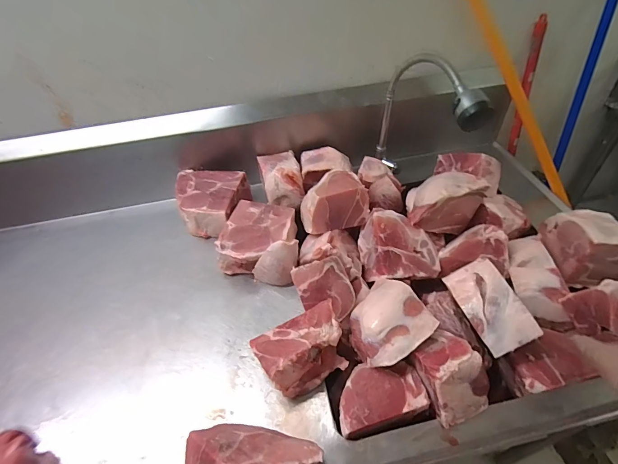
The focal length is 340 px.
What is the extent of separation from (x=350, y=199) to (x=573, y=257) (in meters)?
0.41

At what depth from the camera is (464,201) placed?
0.69 meters

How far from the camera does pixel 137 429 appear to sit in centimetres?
51.8

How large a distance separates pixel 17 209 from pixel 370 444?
91.8cm

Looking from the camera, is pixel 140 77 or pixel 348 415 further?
pixel 140 77

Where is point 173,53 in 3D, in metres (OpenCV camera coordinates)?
(-0.284, -0.375, 0.723)

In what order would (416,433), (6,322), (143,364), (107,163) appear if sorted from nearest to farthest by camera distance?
(416,433)
(143,364)
(6,322)
(107,163)

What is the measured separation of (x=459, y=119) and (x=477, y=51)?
45.4cm

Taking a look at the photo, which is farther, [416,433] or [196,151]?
[196,151]

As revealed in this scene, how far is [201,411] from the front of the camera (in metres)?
0.52

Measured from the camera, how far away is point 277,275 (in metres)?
0.65

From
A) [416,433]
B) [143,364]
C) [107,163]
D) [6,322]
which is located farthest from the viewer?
[107,163]

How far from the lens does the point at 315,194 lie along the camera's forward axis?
674 millimetres

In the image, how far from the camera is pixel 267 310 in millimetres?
643

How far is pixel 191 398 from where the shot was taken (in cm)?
53.5

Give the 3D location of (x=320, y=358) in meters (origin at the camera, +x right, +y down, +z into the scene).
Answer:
(0.016, 0.188, 0.510)

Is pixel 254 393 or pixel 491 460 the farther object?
pixel 491 460

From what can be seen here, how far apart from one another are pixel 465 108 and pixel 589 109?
0.81 meters

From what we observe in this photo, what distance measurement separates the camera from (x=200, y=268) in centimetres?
71.4

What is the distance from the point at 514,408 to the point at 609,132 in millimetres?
964

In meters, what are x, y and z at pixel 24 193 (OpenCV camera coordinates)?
(-0.659, -0.089, 0.795)

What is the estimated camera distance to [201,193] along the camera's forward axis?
0.76 metres

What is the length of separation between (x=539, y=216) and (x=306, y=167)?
531mm
